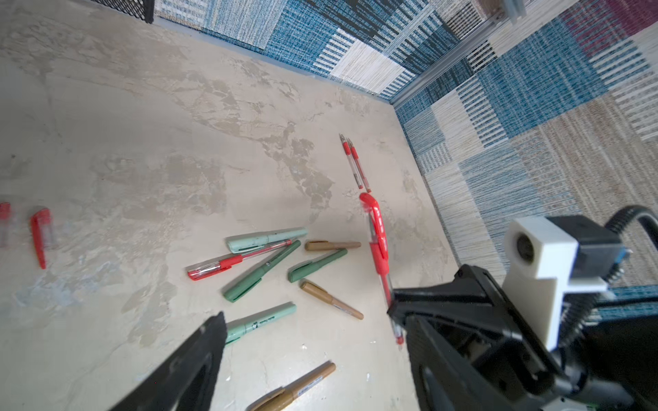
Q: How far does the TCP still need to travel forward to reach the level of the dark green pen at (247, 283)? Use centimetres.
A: 16.4 cm
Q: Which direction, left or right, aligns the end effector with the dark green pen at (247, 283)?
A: left
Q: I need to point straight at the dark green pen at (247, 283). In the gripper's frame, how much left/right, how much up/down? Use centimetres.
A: left by 8.7 cm / down by 14.1 cm
